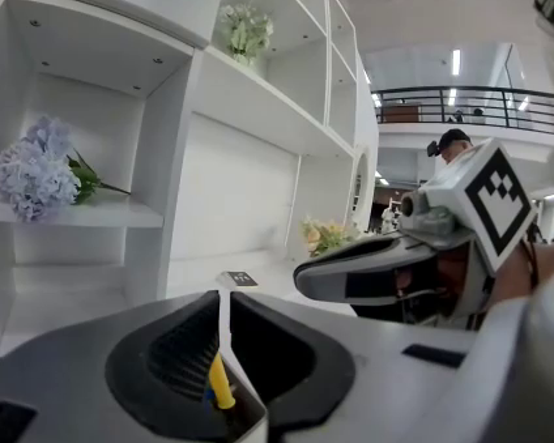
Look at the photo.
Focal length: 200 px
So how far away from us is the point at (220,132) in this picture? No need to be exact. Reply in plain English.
The depth is 54 centimeters.
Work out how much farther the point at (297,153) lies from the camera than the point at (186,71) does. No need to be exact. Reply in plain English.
64 centimeters.
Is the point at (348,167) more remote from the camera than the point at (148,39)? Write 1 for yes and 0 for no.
1
